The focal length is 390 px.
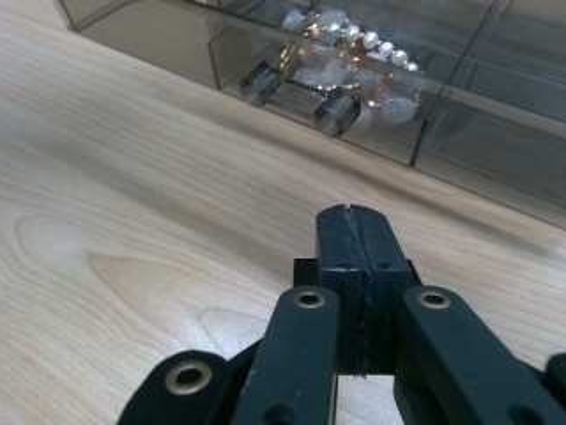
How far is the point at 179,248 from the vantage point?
0.560 feet

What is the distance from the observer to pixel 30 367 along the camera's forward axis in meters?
0.141

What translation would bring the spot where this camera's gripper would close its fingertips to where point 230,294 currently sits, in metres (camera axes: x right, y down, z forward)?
(-0.039, 0.025, 0.045)

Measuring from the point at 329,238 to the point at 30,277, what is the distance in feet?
0.447

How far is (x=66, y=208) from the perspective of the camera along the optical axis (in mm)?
187

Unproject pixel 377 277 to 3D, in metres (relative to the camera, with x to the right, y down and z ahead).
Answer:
(0.020, 0.013, 0.078)

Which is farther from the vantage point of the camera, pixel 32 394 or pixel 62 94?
pixel 62 94

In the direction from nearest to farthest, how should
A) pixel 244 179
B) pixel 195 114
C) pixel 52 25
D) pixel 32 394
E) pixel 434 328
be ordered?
1. pixel 434 328
2. pixel 32 394
3. pixel 244 179
4. pixel 195 114
5. pixel 52 25

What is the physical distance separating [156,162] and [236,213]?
0.056 meters

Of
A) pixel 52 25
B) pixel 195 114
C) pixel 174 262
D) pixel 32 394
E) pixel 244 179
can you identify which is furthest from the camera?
pixel 52 25

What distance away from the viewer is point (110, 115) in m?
0.230

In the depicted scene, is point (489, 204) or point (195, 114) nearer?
point (489, 204)

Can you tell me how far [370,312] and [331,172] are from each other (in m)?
0.127

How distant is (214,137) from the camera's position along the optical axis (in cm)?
21.8

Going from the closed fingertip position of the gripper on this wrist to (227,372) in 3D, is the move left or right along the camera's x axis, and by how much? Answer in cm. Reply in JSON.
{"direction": "left", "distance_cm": 2.6}

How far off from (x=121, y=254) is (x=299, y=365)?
13.5 cm

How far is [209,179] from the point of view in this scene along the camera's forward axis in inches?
7.74

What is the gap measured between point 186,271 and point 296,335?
10.9 cm

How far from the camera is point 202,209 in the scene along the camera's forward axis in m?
0.184

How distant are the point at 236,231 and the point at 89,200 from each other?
2.89 inches

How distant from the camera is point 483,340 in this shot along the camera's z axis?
0.190ft

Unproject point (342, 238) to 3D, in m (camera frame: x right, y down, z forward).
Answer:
(0.014, 0.006, 0.092)

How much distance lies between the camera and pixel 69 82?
0.826 ft

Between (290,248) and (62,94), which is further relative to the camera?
(62,94)

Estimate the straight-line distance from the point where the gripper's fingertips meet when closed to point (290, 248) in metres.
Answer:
0.060

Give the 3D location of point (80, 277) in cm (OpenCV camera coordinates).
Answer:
(-8.3, 2.7, 16.3)

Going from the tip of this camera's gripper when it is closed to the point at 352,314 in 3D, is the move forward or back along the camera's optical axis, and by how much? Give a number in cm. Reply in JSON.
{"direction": "back", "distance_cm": 3.1}
